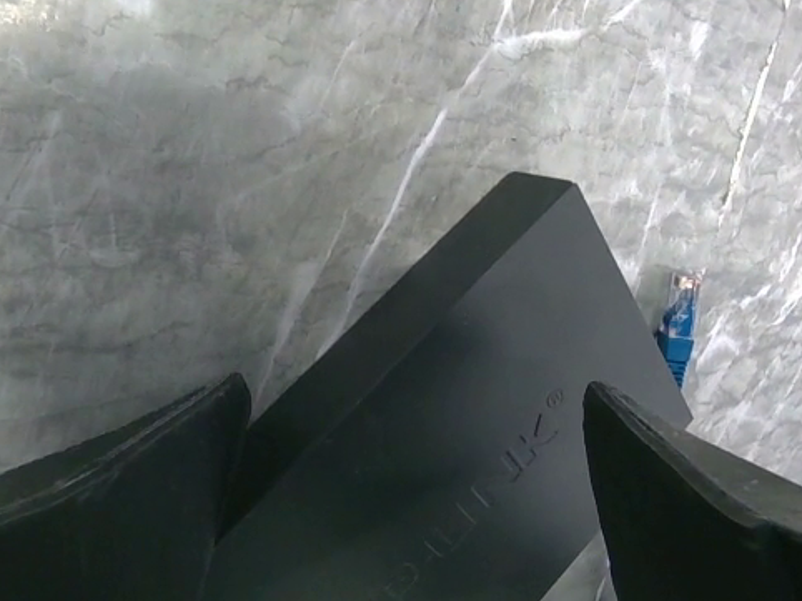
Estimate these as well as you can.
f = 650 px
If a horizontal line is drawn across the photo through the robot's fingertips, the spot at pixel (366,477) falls below it.
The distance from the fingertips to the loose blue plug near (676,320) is 11.2 centimetres.
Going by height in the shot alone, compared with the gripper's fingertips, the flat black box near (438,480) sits lower.
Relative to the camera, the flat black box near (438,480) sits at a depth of 15.9 centimetres.
